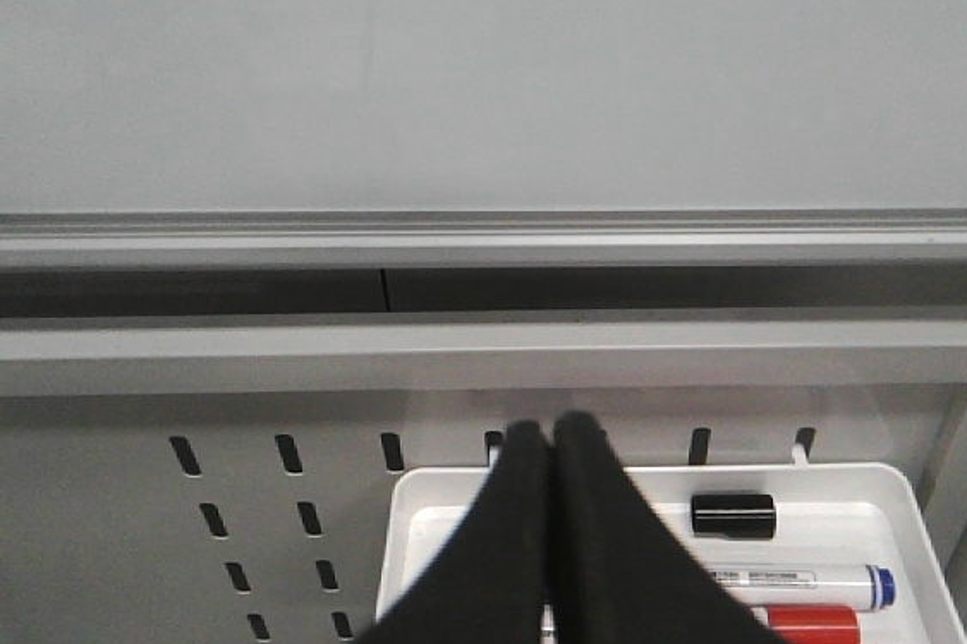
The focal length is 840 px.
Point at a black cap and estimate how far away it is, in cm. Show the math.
Pixel: (735, 514)
Edges: (691, 516), (775, 516)
Span in pixels = 775 - 691 = 84 px
Real span ≈ 3.2 cm
Depth = focal length × real span / span in pixels = 840 × 3.2 / 84 = 32.0 cm
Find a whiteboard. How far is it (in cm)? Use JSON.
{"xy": [514, 31], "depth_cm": 23.3}
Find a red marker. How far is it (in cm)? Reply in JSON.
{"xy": [799, 627], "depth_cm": 30.5}
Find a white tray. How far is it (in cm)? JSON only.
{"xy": [911, 519], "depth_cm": 32.1}
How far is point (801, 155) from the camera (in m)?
0.260
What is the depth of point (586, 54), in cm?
23.8
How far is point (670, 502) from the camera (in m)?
0.347
